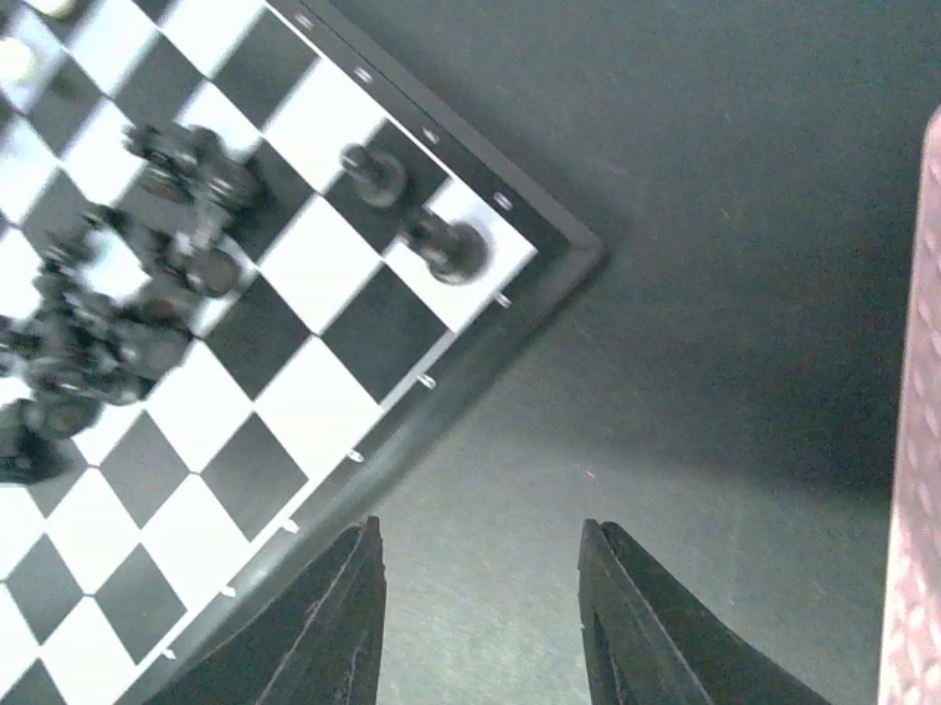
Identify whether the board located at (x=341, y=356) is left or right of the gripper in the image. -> Left.
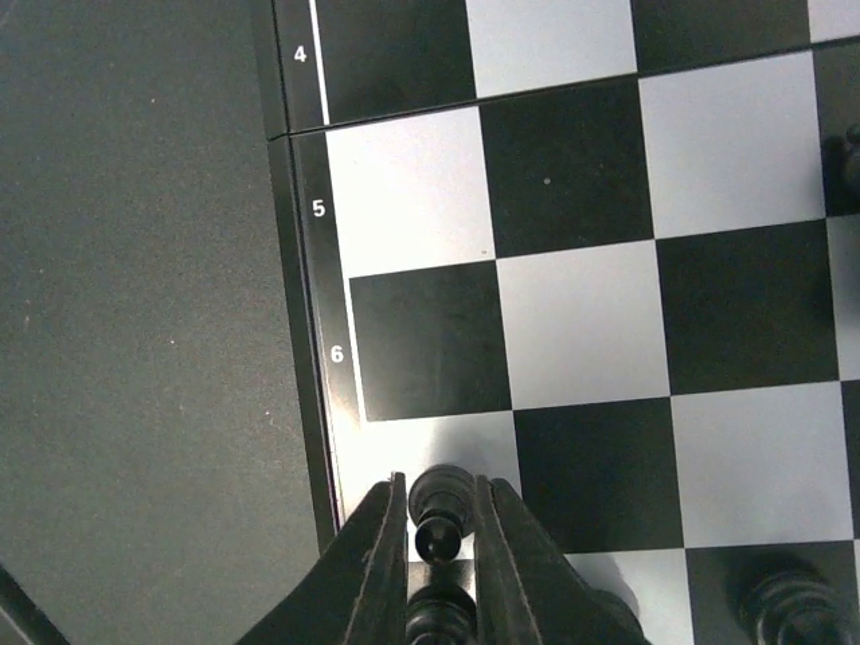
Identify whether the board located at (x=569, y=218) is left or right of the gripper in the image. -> Right.
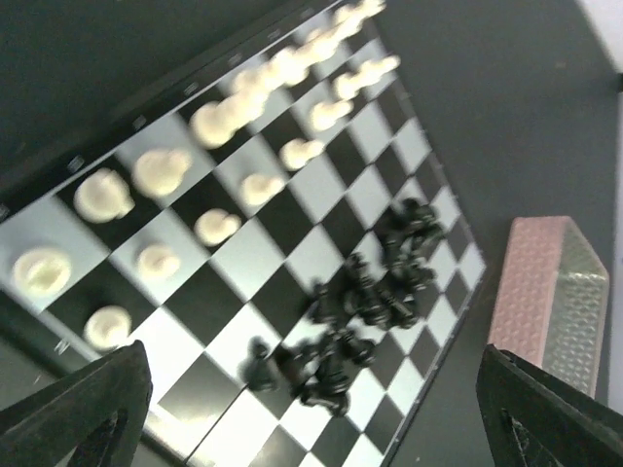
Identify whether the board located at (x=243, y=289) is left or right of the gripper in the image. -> Left.
